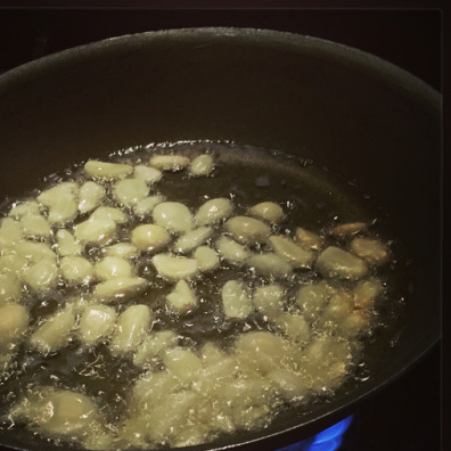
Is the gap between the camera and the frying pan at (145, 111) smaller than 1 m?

yes

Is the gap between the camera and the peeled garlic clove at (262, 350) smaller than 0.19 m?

no

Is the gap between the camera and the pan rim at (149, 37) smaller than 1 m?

yes

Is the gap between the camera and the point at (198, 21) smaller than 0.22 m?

no

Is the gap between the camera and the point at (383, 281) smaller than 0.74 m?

yes

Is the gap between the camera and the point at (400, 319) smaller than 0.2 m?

no

